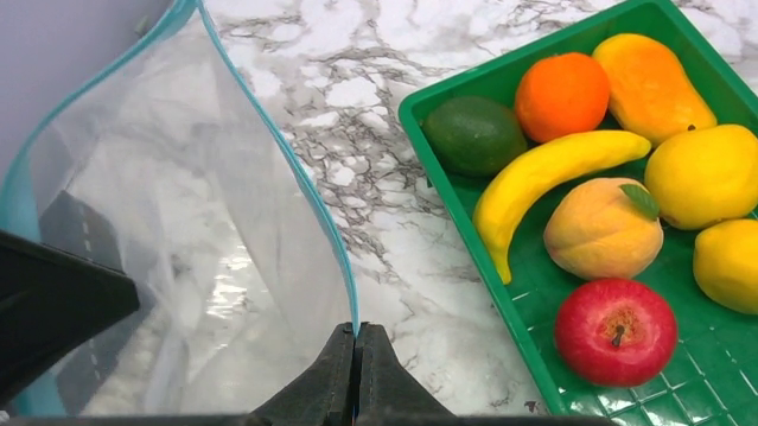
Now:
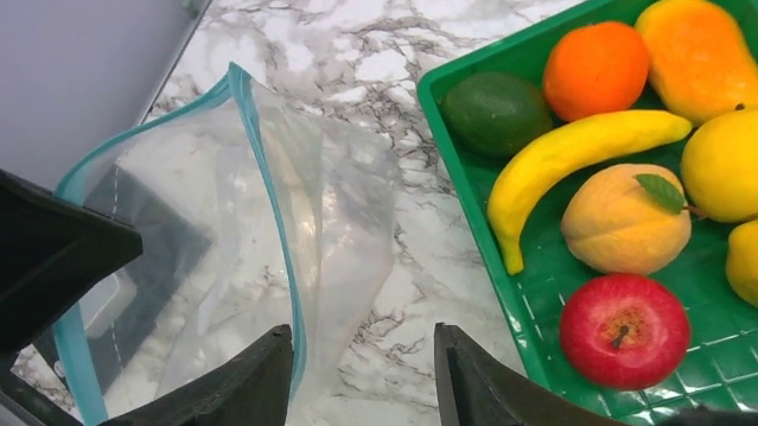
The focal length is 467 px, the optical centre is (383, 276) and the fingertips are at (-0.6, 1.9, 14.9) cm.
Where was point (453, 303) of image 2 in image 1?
[444, 318]
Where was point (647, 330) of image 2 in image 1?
[641, 328]
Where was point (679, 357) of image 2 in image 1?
[671, 351]
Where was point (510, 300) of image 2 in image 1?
[507, 309]
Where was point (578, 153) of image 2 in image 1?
[560, 169]
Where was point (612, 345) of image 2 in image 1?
[613, 344]
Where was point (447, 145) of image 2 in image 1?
[434, 164]
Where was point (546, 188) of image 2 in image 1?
[531, 201]
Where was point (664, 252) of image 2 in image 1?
[645, 256]
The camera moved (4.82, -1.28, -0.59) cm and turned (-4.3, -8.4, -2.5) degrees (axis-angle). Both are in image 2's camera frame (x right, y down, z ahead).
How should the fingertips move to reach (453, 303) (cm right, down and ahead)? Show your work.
Same point in image 1: (444, 318)
Lens distortion: small
Without the rotation = (444, 318) rotated by (4.3, 8.4, 2.5) degrees = (514, 288)
Parallax in x = 514 − 453 = 61 px
Pixels from centre = 514 − 383 = 131 px
Depth = (focal length × move right − pixels from centre × move ahead) / parallax = (467 × 4.82 − 131 × (-0.59)) / 61 = (2250.94 − (-77.29)) / 61 = 2328.23 / 61 = 38.2 cm
Right of the camera = (x − centre x) × depth / focal length = (453 − 383) × 38.2 / 467 = 5.7 cm
Down from the camera = (y − centre y) × depth / focal length = (303 − 276) × 38.2 / 467 = 2.2 cm
From the fingertips = (right, down, depth) − fingertips = (5.7, 2.2, 38.2) − (-0.6, 1.9, 14.9) = (6.3, 0.3, 23.3) cm
Between the fingers? no
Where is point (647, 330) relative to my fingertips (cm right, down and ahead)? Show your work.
Same point in image 1: (641, 328)
Lens distortion: small
Without the rotation = (641, 328) rotated by (4.3, 8.4, 2.5) degrees = (735, 310)
Parallax in x = 735 − 647 = 88 px
Pixels from centre = 735 − 383 = 352 px
Depth = (focal length × move right − pixels from centre × move ahead) / parallax = (467 × 4.82 − 352 × (-0.59)) / 88 = (2250.94 − (-207.68)) / 88 = 2458.62 / 88 = 27.9 cm
Right of the camera ≈ 15.9 cm
Down from the camera ≈ 3.3 cm
From the fingertips = (right, down, depth) − fingertips = (15.9, 3.3, 27.9) − (-0.6, 1.9, 14.9) = (16.5, 1.4, 13.0) cm
Between the fingers? no
